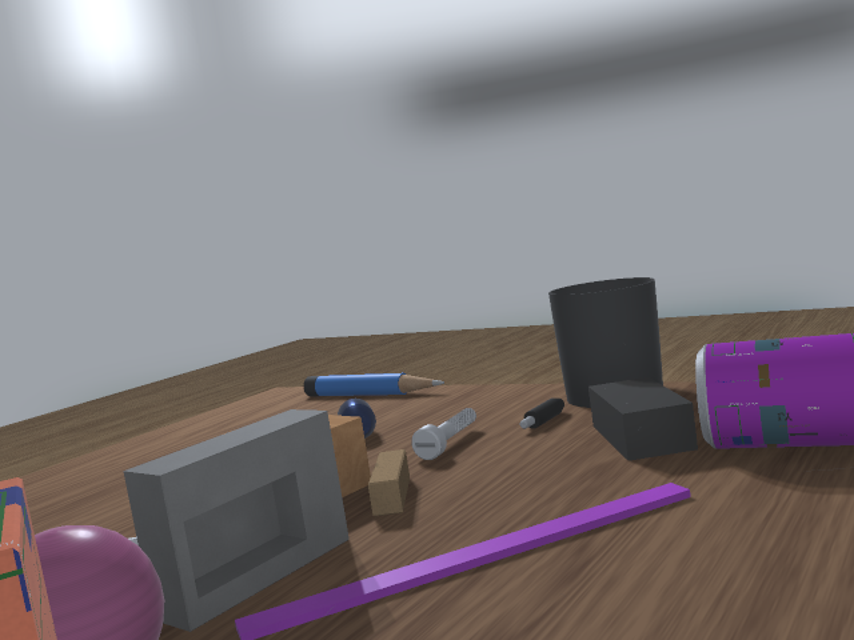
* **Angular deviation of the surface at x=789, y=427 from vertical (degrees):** 25
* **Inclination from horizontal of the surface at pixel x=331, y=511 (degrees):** 90
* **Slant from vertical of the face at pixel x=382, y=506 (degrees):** 0
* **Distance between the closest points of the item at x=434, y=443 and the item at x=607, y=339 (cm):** 7.0
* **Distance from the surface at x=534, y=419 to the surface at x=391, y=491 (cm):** 14.1
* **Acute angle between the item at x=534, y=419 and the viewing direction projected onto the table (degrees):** 36
